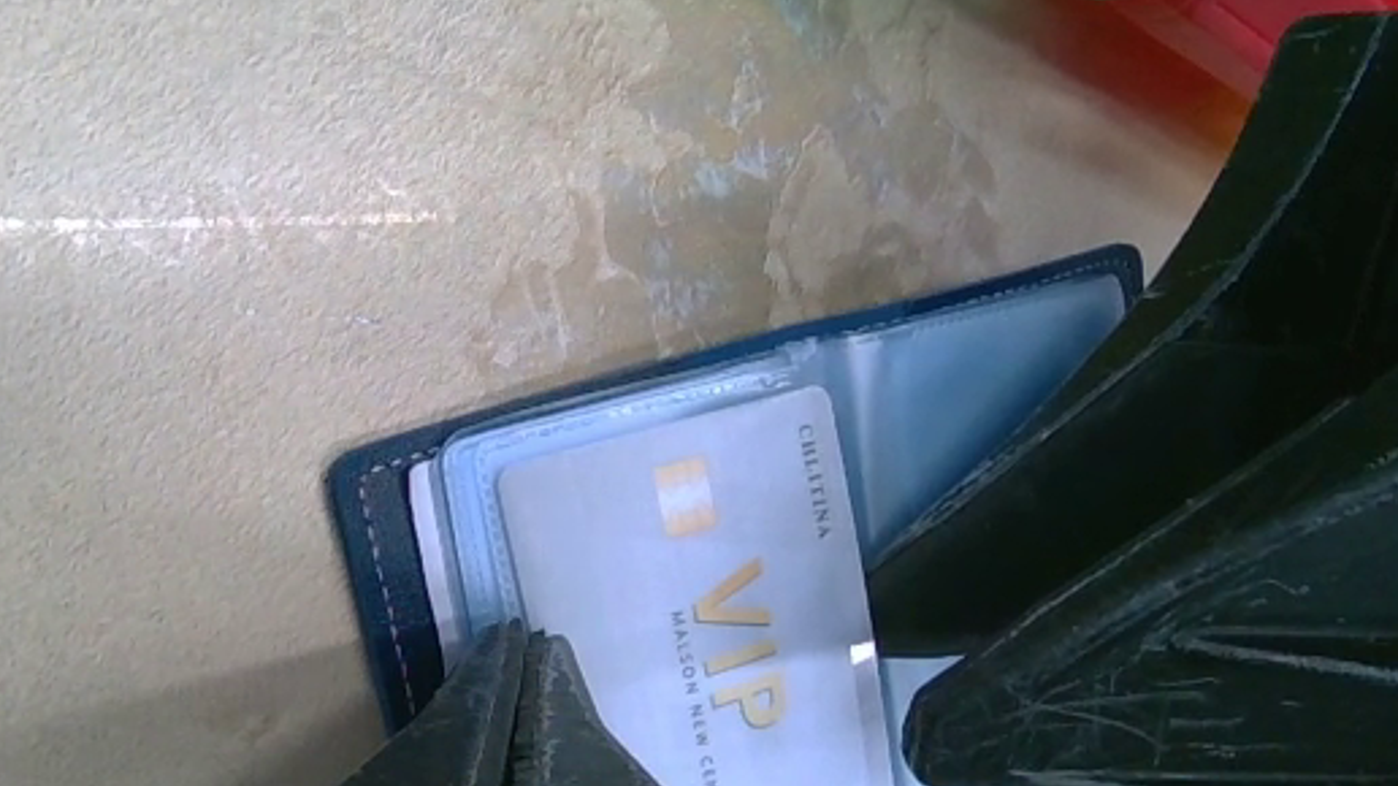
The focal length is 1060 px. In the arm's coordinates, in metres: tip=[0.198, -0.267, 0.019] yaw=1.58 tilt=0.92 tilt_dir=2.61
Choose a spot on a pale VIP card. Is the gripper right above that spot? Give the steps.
Pale VIP card: at (686, 551)
Where the gripper would land: (487, 640)
Offset right in the image ≈ 0.025 m
Offset up in the image ≈ 0.014 m
Image right, in the arm's axes = (cos(yaw), sin(yaw)) = (cos(1.58), sin(1.58)) = (-0.009, 1.000)
Image up, in the arm's axes = (-sin(yaw), cos(yaw)) = (-1.000, -0.009)
Move = offset right × image right + offset up × image up = 0.025 × (-0.009, 1.000) + 0.014 × (-1.000, -0.009) = (-0.014, 0.025) m
Target = tip + move = (0.198, -0.267) + (-0.014, 0.025) = (0.184, -0.242) m
Distance to move = √((-0.014)² + 0.025²) = 0.029 m
Lined up (within 0.02 m)? 0.029 ≥ 0.02, so no
